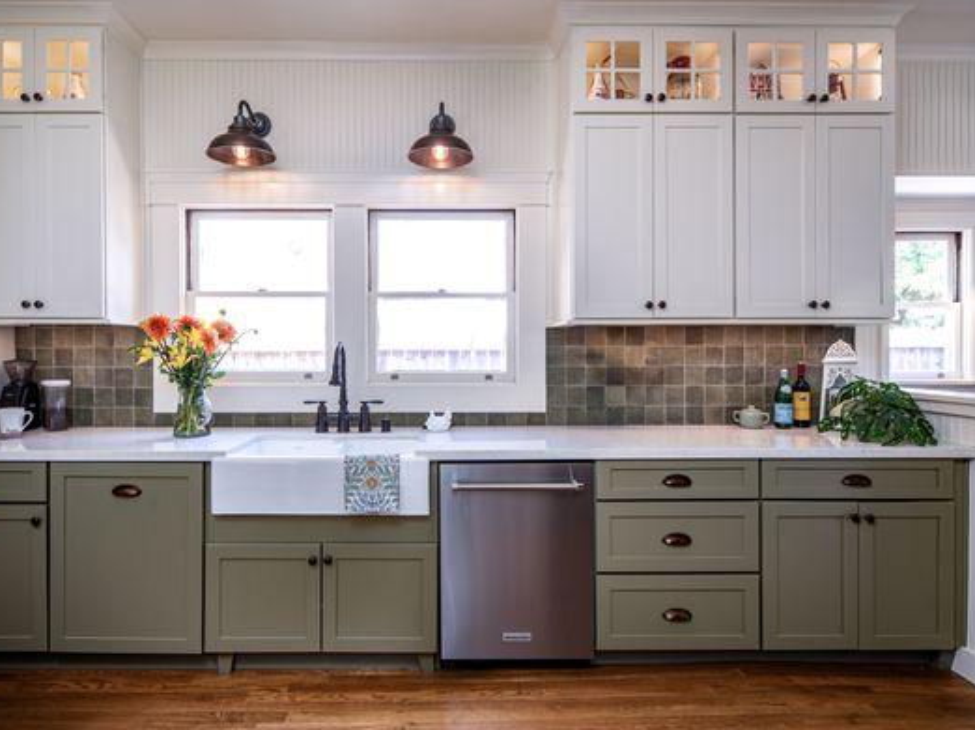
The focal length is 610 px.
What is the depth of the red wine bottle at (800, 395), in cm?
294.1
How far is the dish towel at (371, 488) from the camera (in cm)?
230.3
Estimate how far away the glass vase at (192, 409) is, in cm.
269.3
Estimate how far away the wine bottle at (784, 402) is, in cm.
293.2
